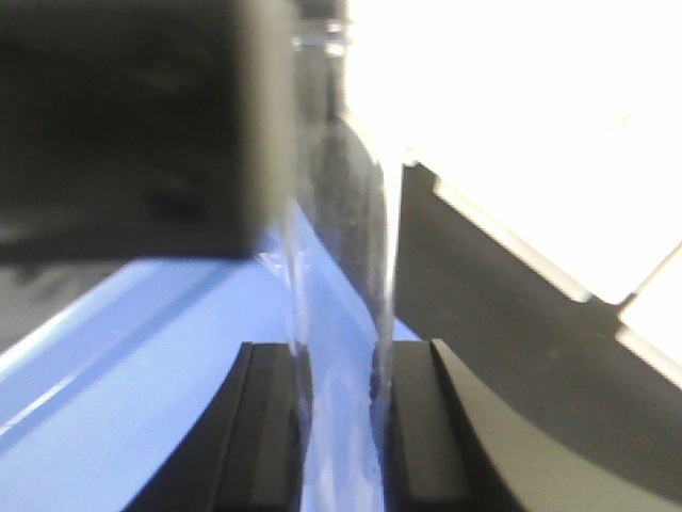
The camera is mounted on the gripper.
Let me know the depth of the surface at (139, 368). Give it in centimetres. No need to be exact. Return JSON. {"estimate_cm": 32}
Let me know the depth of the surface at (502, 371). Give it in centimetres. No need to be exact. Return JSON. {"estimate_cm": 34}
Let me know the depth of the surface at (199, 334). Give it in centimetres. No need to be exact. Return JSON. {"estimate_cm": 34}
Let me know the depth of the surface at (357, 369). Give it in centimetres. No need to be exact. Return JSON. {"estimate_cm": 10}
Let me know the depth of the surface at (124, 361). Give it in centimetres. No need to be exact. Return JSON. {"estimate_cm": 33}
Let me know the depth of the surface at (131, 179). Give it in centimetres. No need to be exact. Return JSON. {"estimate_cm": 7}
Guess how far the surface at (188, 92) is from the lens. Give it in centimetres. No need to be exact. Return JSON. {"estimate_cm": 6}
